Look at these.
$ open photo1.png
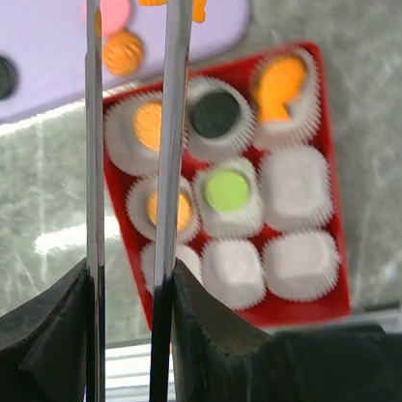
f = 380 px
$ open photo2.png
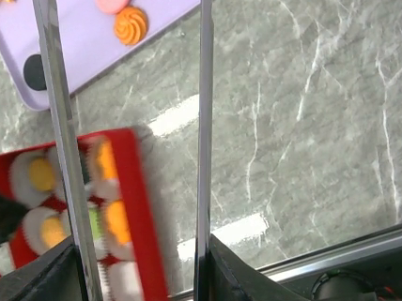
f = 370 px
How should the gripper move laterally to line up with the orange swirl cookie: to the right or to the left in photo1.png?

Left

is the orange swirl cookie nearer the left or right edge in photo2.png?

Left

